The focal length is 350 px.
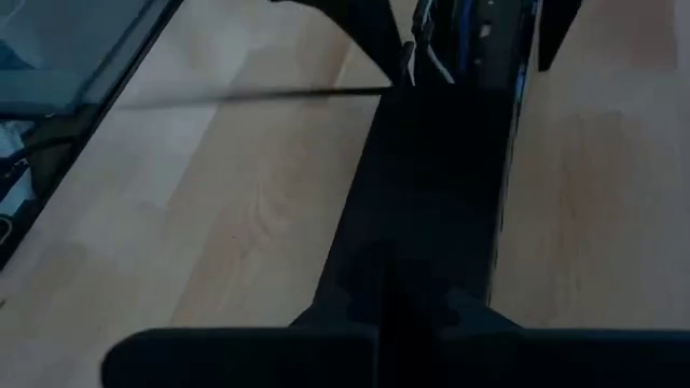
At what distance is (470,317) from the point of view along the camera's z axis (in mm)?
61

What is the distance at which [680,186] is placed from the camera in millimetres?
110

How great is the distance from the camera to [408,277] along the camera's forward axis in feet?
0.260

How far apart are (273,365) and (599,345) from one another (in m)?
0.033

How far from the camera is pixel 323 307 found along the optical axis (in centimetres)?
6.4

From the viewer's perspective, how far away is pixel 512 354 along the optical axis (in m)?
0.036

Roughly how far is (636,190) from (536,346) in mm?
114

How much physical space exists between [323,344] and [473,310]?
3.9cm

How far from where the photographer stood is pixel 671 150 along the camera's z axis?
0.115m

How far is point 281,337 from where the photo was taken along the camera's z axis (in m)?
0.035

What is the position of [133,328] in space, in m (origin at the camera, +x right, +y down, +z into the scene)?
(-0.097, 0.061, 0.158)

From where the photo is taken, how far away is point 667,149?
0.380 ft

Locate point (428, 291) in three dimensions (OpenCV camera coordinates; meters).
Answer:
(0.017, 0.020, 0.071)

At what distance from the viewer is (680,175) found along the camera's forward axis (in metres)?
0.111

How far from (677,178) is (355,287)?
0.114 metres

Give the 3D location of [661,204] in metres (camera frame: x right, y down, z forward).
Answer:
(0.102, 0.003, 0.111)
